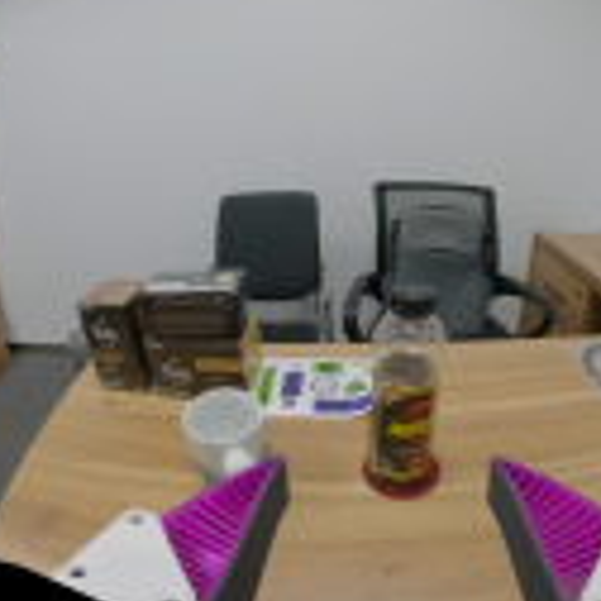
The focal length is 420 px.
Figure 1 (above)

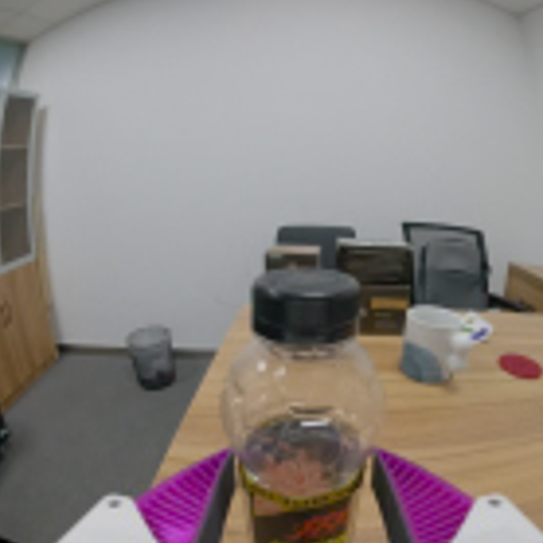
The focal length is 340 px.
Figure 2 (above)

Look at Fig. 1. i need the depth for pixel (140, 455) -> Roughly 48.7 centimeters.
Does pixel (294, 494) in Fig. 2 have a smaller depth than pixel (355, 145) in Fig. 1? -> Yes.
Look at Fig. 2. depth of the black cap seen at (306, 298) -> Roughly 10.0 centimeters.
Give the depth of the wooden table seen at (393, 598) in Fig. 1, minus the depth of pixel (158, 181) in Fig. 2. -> -155.8 centimeters.
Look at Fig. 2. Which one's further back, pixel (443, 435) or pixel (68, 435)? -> Pixel (68, 435).
